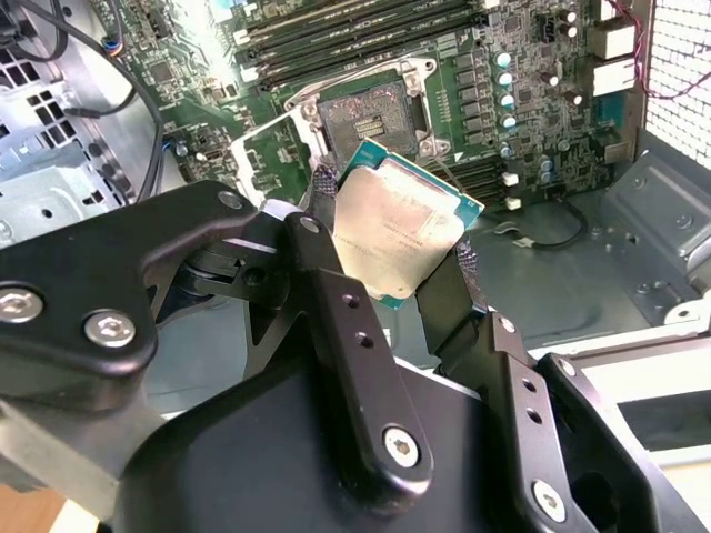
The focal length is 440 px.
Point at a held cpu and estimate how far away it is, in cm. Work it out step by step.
Position in the image: (407, 222)
Edges: (336, 193), (441, 259)
Apparent size = sqrt((441 - 336)^2 + (259 - 193)^2) = 124 px
Physical size ≈ 4.2 cm
Depth = focal length * physical size / apparent size = 440 * 4.2 / 124 = 14.9 cm
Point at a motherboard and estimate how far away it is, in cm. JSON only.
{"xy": [528, 46], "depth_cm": 27.2}
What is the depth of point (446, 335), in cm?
13.2
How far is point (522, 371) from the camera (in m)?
0.097
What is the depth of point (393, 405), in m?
0.068
